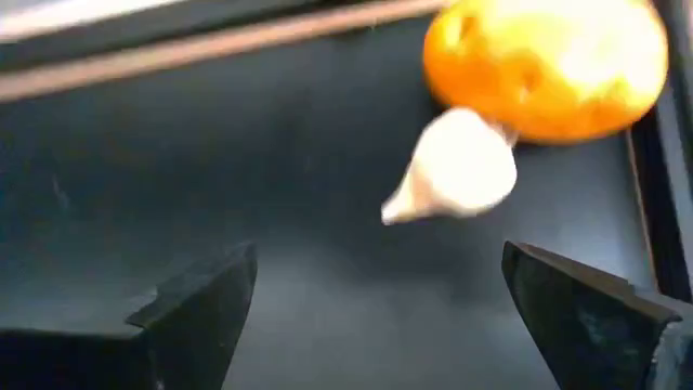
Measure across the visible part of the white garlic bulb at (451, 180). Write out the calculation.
Real size ≈ 4.2 cm
Endpoints: (411, 158), (496, 204)
Size in pixels = √((496 - 411)² + (204 - 158)²) = 97 px
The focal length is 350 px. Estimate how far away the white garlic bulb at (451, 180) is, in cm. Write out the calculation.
Distance = focal length · real size / size in pixels = 350 · 4.2 / 97 = 15.2 cm
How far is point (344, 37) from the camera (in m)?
0.202
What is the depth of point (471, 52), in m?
0.142
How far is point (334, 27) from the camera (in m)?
0.202
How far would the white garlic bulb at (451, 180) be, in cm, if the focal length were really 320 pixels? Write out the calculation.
Distance = focal length · real size / size in pixels = 320 · 4.2 / 97 = 13.9 cm
